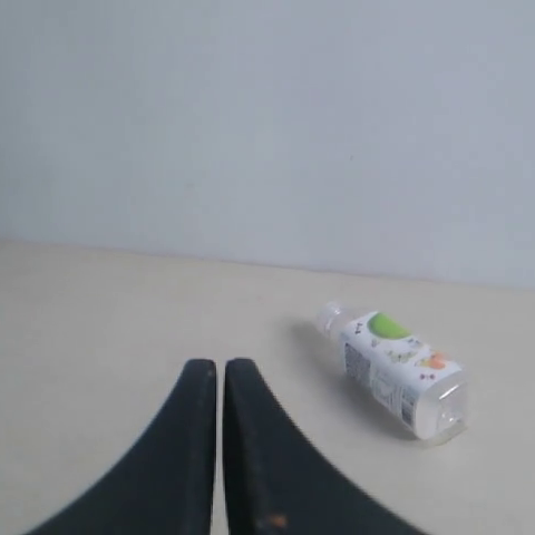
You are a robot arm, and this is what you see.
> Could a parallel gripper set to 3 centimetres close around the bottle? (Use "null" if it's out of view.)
nope
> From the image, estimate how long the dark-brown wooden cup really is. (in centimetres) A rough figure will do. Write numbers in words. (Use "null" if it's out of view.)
null
